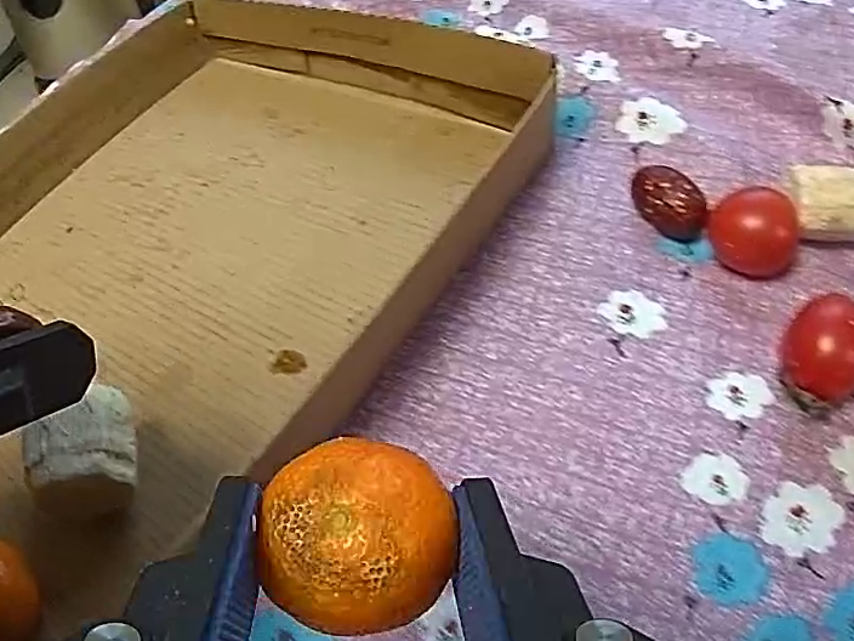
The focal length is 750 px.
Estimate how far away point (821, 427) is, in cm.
18.8
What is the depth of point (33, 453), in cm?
19.4
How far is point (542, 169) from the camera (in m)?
0.28
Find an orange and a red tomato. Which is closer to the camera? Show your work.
Orange: pixel (354, 520), depth ≈ 10.5 cm
Red tomato: pixel (752, 223), depth ≈ 21.6 cm
Compare the depths: 10.5 < 21.6
Answer: orange
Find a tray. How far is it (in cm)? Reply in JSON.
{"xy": [246, 197], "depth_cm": 29.4}
